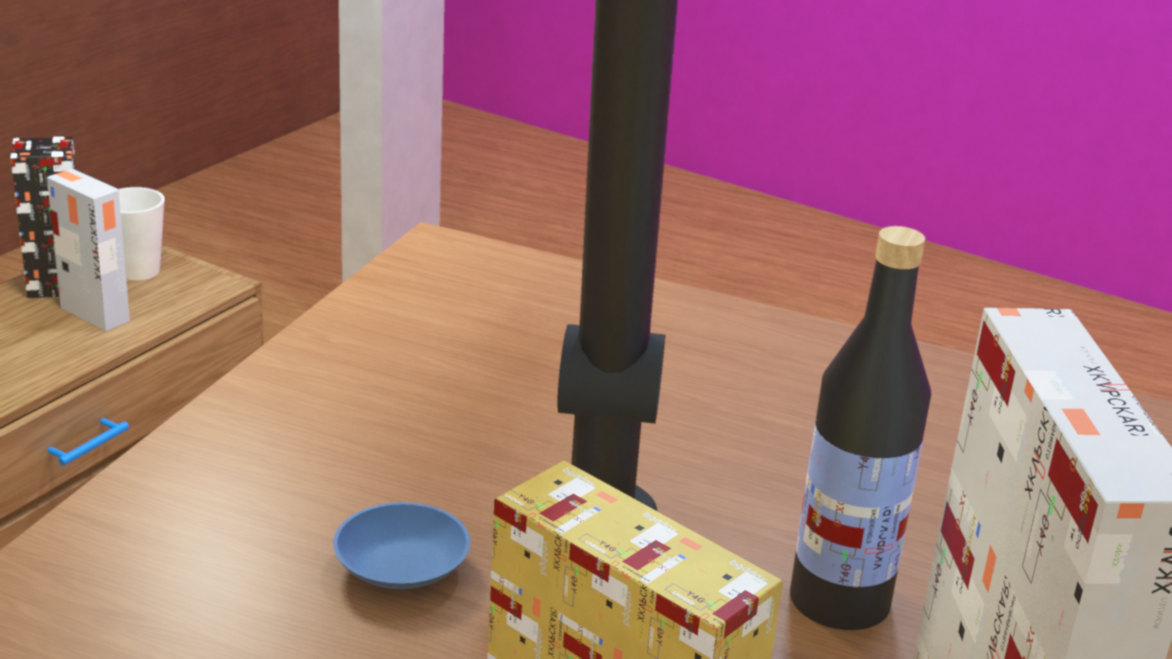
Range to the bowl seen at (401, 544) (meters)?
1.232 m, roughly.
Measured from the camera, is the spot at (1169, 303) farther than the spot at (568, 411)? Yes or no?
Yes
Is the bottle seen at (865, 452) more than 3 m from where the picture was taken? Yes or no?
No
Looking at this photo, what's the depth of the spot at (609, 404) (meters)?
That's 1.163 m.
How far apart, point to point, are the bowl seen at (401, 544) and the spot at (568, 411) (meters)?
Best guess: 0.173 m.
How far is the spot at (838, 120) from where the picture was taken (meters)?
3.985 m or so.
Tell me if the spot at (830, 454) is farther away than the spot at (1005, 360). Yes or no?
Yes
